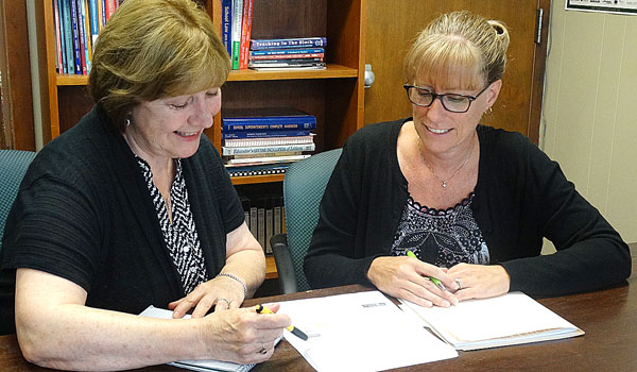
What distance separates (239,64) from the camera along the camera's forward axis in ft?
9.32

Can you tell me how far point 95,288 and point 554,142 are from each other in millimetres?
2416

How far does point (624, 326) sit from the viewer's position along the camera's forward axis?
4.76 feet

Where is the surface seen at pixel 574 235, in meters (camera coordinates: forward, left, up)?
(1.82, -0.63, -0.12)

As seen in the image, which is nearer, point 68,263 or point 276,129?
point 68,263

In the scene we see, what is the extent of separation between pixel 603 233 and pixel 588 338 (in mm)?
463

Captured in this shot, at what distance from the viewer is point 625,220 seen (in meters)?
2.95

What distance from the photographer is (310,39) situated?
2.86 metres

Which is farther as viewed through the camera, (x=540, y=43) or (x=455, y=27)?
(x=540, y=43)

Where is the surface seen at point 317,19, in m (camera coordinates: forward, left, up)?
(3.09, 0.00, 0.69)

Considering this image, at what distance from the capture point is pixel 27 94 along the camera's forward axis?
2.76 m

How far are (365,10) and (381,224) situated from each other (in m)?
1.16

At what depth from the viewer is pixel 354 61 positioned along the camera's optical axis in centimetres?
286

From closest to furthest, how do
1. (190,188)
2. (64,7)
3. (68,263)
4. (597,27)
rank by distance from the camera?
(68,263), (190,188), (64,7), (597,27)

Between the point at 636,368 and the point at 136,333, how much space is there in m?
0.85

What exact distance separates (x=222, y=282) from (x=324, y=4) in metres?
1.80

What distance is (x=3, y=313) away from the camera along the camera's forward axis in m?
1.47

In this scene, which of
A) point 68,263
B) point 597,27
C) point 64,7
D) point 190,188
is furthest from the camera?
point 597,27

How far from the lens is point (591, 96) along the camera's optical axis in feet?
10.1

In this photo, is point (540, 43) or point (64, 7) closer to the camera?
point (64, 7)

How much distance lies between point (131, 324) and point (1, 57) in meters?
1.81

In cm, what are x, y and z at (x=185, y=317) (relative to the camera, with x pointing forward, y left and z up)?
(141, 25, -25)

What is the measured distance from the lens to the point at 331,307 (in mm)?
1489
